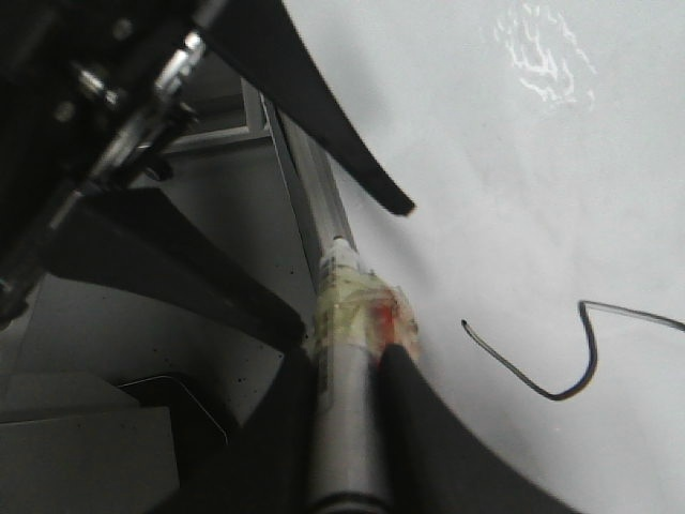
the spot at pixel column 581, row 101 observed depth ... 200mm
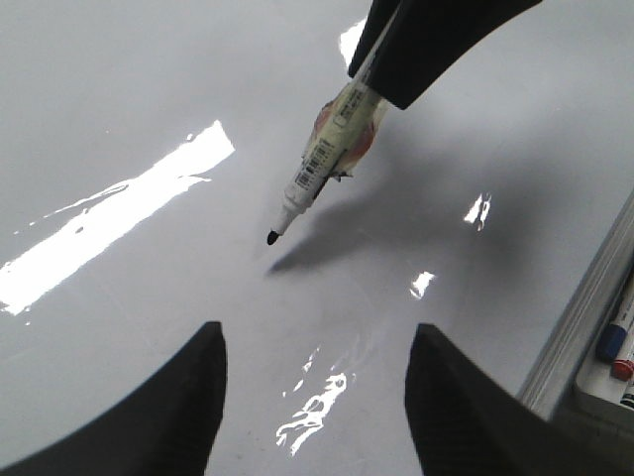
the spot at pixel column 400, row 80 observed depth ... 200mm
